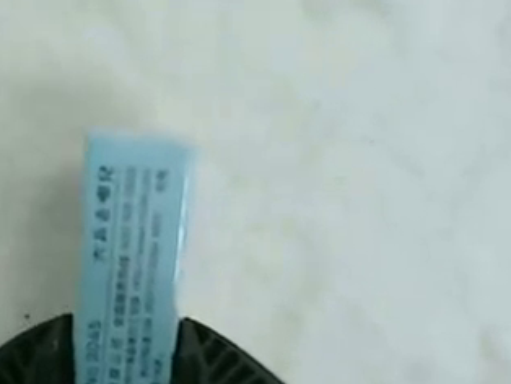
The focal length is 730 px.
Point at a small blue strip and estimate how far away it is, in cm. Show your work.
Location: (139, 231)
Opposite edges: (74, 319), (176, 328)
Apparent size = √((176 - 74)² + (328 - 319)²) = 102 px
Real size ≈ 1.7 cm
Distance = focal length × real size / apparent size = 730 × 1.7 / 102 = 12.2 cm
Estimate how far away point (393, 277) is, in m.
0.14
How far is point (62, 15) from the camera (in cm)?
13.1
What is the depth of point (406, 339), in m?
0.14
